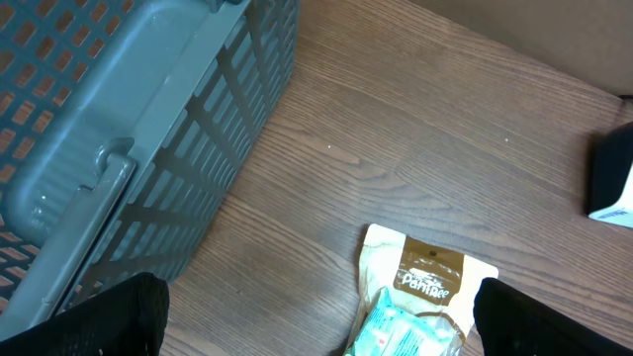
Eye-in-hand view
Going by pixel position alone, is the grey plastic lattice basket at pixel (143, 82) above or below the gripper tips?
Above.

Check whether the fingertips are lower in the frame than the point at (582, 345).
No.

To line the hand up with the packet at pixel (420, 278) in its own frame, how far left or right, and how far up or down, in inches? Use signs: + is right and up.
(4.5, -7.1)

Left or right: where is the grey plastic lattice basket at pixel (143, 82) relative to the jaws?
left

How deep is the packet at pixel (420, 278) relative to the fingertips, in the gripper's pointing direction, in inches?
7.7

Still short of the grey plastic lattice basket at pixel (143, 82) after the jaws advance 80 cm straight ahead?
No.

